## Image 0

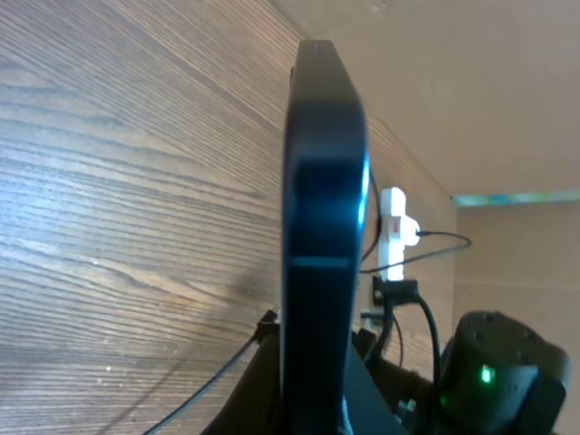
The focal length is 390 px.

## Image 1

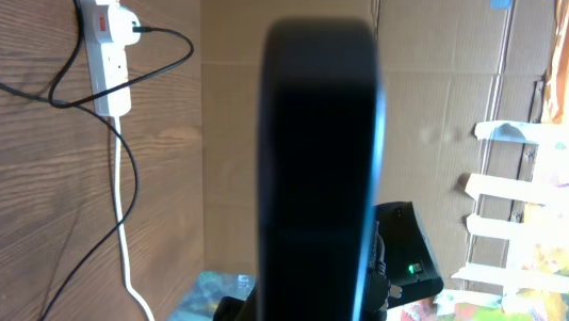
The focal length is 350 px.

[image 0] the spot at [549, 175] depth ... 861 mm
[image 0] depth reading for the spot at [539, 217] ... 974 mm
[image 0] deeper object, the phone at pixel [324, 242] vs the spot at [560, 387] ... The spot at [560, 387]
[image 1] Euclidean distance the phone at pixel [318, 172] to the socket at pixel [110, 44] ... 541 mm
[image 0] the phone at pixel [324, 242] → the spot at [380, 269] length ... 664 mm
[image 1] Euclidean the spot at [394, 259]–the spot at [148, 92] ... 572 mm
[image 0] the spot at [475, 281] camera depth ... 1023 mm
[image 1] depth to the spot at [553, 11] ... 812 mm
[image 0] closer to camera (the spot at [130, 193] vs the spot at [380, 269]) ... The spot at [130, 193]
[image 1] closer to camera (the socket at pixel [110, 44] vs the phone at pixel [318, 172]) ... The phone
